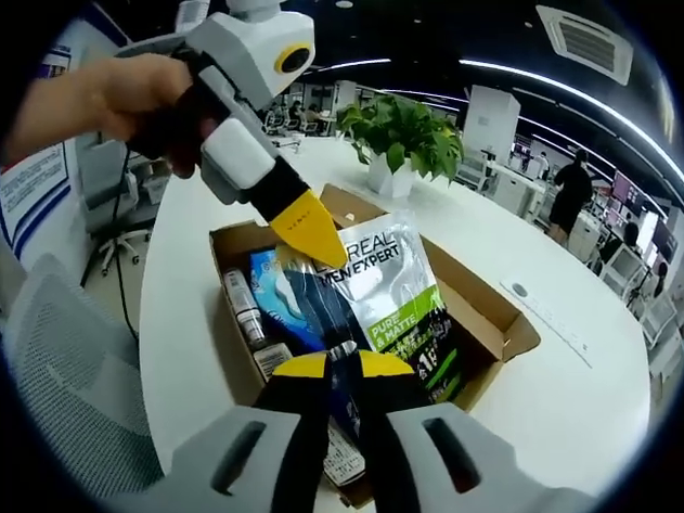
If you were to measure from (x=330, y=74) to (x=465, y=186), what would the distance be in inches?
199.13

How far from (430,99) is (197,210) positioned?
6535 millimetres

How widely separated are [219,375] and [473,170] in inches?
134.54

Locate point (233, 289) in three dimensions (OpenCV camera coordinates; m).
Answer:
(-0.130, 0.039, 0.250)

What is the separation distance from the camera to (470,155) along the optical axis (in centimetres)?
263.8

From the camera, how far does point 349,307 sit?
0.134m

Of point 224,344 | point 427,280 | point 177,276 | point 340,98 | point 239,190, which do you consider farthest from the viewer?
point 340,98

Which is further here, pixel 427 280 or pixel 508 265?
pixel 508 265

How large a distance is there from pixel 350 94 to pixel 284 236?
22.136ft

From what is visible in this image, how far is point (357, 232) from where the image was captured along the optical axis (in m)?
0.143

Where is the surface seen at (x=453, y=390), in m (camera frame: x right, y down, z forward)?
(0.098, 0.119, 0.158)

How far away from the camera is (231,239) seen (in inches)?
10.22

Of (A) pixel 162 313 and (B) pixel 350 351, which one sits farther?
(A) pixel 162 313

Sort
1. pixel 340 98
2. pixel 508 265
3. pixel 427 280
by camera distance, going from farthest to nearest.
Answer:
pixel 340 98
pixel 508 265
pixel 427 280

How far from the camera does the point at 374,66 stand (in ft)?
14.396

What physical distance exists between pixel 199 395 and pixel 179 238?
1.056 feet

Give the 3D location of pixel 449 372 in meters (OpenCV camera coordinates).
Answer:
(0.091, 0.099, 0.161)

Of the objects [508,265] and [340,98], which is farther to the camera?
[340,98]

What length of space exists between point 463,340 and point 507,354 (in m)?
0.051

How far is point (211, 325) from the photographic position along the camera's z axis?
23.5 centimetres

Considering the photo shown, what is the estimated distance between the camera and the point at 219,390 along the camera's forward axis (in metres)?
0.174

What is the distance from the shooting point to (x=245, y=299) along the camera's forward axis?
0.241 m

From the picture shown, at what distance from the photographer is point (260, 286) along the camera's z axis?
26.6 centimetres
